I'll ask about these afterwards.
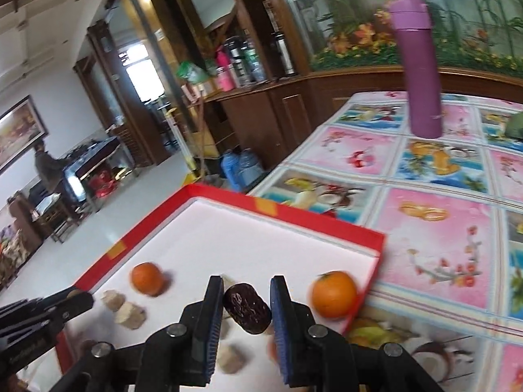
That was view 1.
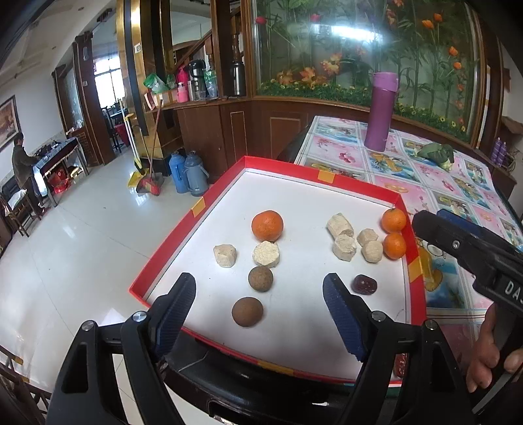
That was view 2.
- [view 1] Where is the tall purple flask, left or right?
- Right.
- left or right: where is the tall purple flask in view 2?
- Right.
